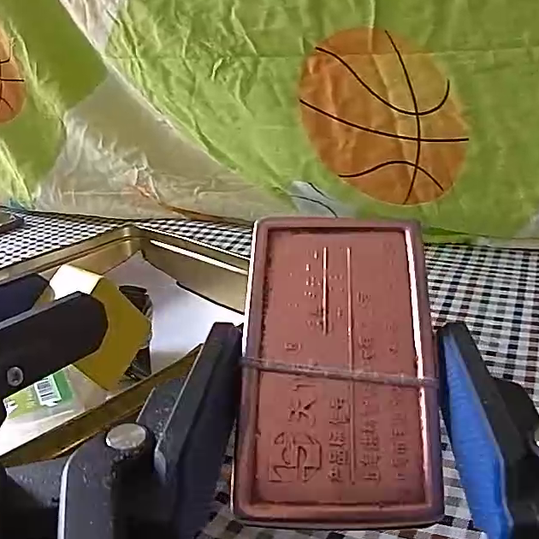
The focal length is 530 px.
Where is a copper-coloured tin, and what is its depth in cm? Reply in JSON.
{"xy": [340, 369], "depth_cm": 10.7}
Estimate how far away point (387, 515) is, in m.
0.089
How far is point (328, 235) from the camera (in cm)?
12.9
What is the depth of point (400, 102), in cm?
45.9
